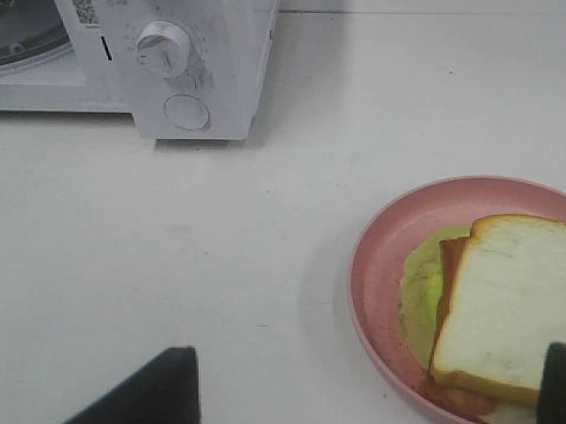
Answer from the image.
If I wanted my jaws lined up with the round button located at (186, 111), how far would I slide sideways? 14.2 centimeters left
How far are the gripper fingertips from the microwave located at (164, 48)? 37.9 centimeters
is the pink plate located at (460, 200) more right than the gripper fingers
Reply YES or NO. YES
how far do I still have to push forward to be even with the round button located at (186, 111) 39.5 centimeters
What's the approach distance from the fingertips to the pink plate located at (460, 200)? 34.2 centimeters
